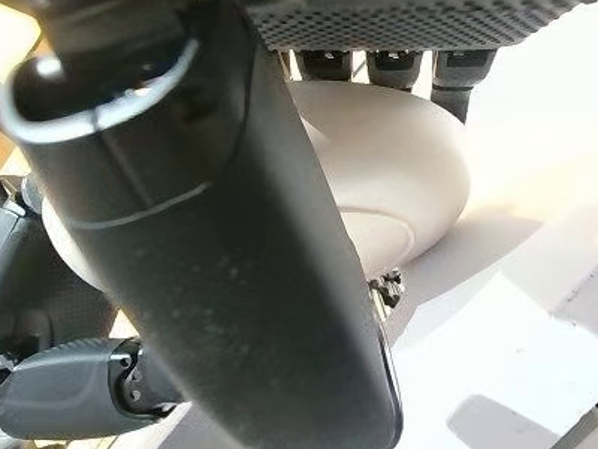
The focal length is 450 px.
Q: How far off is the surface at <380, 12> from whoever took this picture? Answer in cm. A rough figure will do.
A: about 6 cm
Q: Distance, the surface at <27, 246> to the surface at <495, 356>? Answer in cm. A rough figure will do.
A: about 18 cm
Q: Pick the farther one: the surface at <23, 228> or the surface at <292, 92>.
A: the surface at <23, 228>
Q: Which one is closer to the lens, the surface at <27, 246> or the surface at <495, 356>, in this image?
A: the surface at <495, 356>
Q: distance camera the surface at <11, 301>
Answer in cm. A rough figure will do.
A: about 20 cm
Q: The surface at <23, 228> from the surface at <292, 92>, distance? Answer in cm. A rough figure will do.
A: about 13 cm
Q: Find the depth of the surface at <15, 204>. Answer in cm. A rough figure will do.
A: about 19 cm
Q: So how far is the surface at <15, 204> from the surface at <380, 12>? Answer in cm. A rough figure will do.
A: about 18 cm
